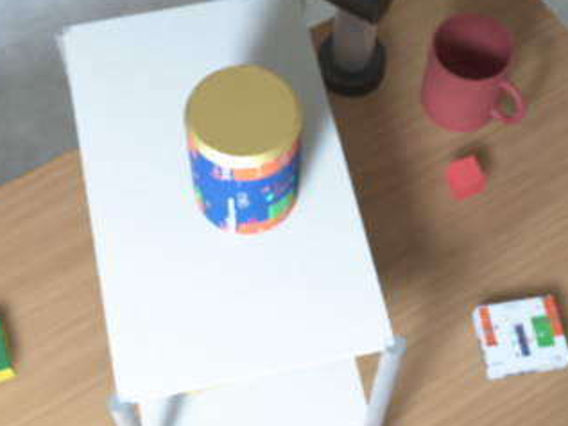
depth to the box seen at <520, 337> = 1.19 m.
depth to the mug seen at <472, 59> = 1.34 m.
depth to the can seen at <244, 147> = 0.70 m.
depth to the spot at <475, 269> = 1.25 m.
depth to the spot at <375, 122> = 1.33 m.
depth to the spot at <90, 319> = 1.22 m.
